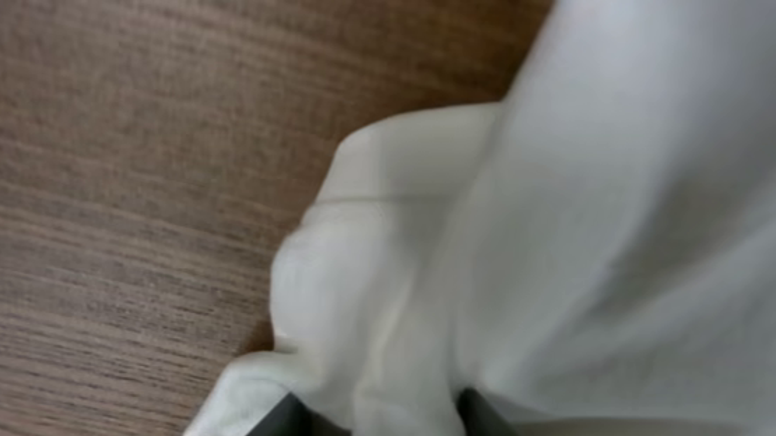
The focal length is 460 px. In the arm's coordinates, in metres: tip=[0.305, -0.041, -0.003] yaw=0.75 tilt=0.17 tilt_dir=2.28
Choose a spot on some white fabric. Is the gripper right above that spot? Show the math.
White fabric: at (559, 249)
Where the gripper would land: (383, 413)
Error right in the image ≈ 0.033 m
Error up in the image ≈ 0.037 m
Image right, in the arm's axes = (cos(yaw), sin(yaw)) = (cos(0.75), sin(0.75)) = (0.732, 0.682)
Image up, in the arm's axes = (-sin(yaw), cos(yaw)) = (-0.682, 0.732)
Move = error right × image right + error up × image up = 0.033 × (0.732, 0.682) + 0.037 × (-0.682, 0.732) = (-0.001, 0.050) m
Goal = tip + move = (0.305, -0.041) + (-0.001, 0.050) = (0.304, 0.009) m
Length of the move = √((-0.001)² + 0.050²) = 0.050 m
Lined up (within 0.02 m)? 0.050 ≥ 0.02, so no
